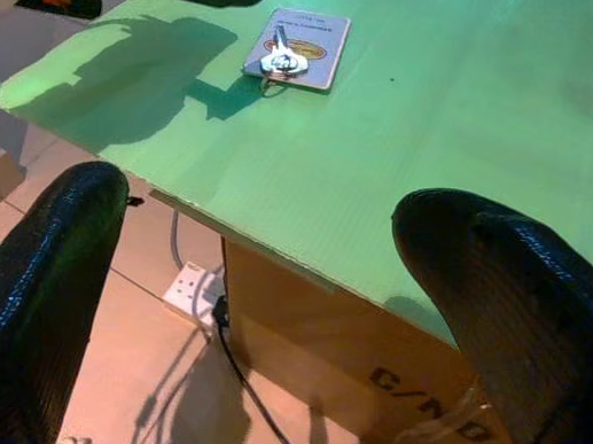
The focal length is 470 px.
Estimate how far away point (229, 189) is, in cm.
21.4
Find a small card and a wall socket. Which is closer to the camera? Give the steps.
Small card: at (317, 37), depth ≈ 28.5 cm
Wall socket: at (192, 295), depth ≈ 78.7 cm
Comparison: 28.5 < 78.7
Closer: small card
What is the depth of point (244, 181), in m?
0.216
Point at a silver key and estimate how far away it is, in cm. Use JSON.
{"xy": [283, 62], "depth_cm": 26.4}
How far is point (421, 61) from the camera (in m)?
0.272
